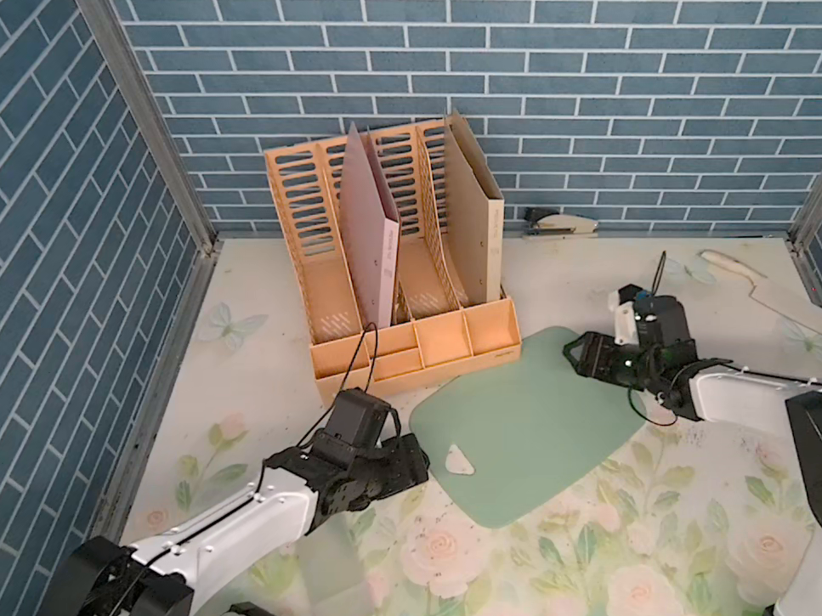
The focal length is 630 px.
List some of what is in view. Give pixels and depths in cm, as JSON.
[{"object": "beige folder", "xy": [475, 240], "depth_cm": 94.6}, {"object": "pink folder", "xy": [368, 211], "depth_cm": 89.3}, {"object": "black white stapler", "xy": [569, 226], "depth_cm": 124.8}]
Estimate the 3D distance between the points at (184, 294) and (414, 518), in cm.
65.4
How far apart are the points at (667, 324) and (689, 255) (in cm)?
47.7
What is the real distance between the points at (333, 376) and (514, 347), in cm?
29.0
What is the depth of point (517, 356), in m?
1.028
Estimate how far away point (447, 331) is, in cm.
100.2
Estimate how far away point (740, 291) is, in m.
1.155
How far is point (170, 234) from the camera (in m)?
1.154
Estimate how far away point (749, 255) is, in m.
1.218
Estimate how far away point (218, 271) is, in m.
1.181
